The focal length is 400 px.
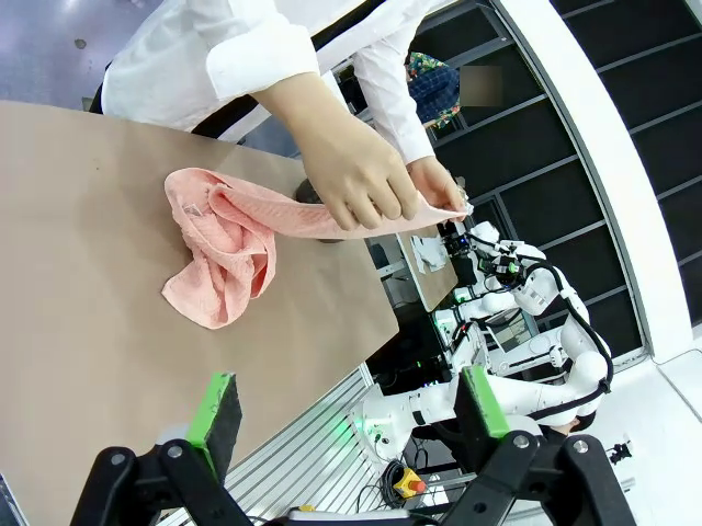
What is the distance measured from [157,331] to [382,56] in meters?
0.705

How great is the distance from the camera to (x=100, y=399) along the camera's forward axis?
39.0 cm

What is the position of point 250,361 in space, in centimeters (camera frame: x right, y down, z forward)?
(-17.0, 15.8, 65.5)

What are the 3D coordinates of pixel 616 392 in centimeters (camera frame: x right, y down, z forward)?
(271.1, 125.7, 326.3)

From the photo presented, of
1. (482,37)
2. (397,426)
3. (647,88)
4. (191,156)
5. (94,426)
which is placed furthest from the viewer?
(482,37)

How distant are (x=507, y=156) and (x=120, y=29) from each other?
13.245 feet

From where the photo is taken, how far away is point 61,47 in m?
1.361

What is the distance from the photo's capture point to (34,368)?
328 millimetres

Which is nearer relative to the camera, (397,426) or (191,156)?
(191,156)

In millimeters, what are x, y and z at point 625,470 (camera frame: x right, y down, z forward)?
(1960, 1433, 2074)

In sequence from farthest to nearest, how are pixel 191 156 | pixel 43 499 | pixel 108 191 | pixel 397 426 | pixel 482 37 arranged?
pixel 482 37 → pixel 397 426 → pixel 191 156 → pixel 108 191 → pixel 43 499

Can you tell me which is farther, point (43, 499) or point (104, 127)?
point (104, 127)

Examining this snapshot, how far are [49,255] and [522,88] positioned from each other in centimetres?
478.3

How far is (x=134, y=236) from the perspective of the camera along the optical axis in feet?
1.725

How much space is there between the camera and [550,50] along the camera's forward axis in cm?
363.8

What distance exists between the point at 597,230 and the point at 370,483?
13.338ft

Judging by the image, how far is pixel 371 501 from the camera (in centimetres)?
102.1

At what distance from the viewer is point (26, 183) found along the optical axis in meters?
0.379

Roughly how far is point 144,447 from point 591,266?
15.304 feet

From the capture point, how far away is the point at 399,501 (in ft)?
3.614

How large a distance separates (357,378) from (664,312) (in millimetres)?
4160

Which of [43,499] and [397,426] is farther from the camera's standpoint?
[397,426]

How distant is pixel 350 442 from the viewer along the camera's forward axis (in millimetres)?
1057
